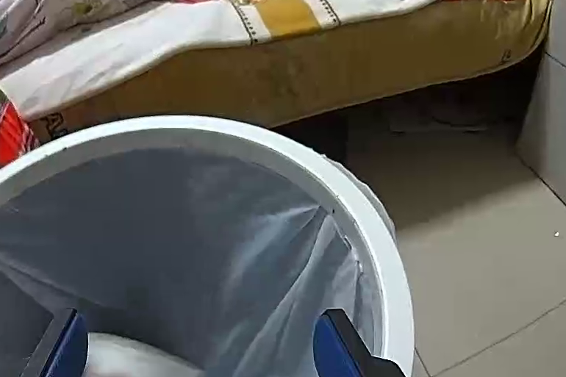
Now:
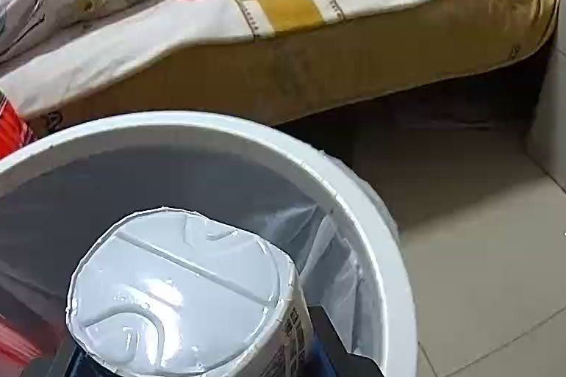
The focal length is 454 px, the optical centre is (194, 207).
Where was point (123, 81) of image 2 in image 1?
[122, 83]
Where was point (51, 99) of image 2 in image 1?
[52, 101]
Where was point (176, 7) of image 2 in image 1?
[174, 11]
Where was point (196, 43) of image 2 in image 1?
[195, 47]
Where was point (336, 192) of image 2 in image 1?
[338, 194]
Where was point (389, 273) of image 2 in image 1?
[389, 268]
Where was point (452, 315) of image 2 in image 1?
[443, 314]
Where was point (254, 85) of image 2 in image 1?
[251, 88]
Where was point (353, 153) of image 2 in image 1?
[347, 154]
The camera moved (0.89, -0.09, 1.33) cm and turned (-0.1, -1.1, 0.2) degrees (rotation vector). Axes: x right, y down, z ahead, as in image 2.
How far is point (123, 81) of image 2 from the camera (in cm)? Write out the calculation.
Same point in image 1: (122, 83)
Lens distortion: small
Without the rotation = (122, 83) rotated by (0.1, 1.1, -0.2) degrees = (130, 83)
Shift in x = 130 − 123 = 7 px, too small to triangulate
Depth ≈ 58.0 cm
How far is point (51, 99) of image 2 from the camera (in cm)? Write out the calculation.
Same point in image 1: (52, 101)
Lens distortion: too large to triangulate
Depth ≈ 57.9 cm
